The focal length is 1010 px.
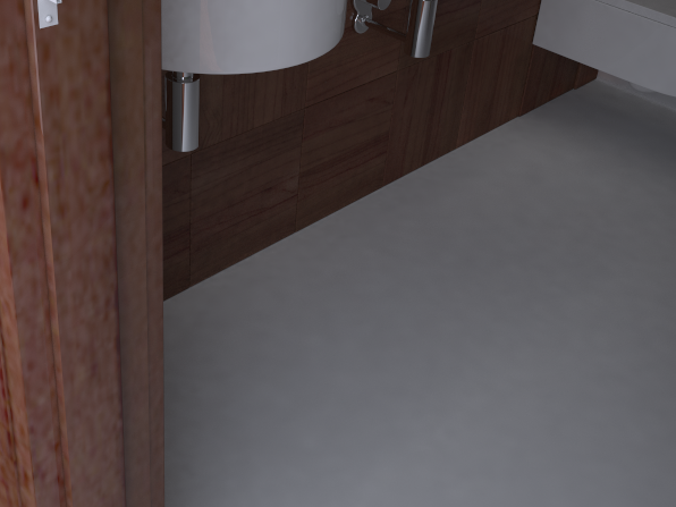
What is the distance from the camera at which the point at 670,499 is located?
1.73 meters

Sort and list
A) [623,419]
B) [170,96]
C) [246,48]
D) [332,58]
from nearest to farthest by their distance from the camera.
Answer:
[246,48] → [170,96] → [623,419] → [332,58]

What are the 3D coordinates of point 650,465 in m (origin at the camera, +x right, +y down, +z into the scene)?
(0.56, 0.38, 1.79)

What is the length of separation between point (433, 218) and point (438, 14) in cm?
48

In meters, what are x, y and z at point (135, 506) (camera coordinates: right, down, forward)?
(-0.22, 0.27, 1.10)

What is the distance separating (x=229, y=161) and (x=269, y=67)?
68 centimetres

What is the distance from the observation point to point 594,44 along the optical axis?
2.65 m

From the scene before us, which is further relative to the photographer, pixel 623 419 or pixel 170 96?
pixel 623 419

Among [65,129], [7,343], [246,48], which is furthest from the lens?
[246,48]

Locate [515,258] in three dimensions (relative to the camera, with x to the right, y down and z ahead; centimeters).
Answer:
(41, 1, 231)

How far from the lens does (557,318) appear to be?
2.13 metres

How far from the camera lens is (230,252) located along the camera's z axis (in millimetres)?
2158

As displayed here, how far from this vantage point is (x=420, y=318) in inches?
82.3

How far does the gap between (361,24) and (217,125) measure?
1.35 ft

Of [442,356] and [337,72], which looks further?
[337,72]

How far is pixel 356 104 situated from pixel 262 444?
86 centimetres

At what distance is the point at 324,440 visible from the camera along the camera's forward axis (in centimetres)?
178

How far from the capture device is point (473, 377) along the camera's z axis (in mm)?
1950

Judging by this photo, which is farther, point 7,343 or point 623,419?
point 623,419

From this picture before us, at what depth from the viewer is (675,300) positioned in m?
2.23

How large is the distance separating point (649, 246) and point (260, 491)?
1.22 m

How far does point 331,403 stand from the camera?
186cm

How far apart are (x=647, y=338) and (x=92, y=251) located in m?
1.54
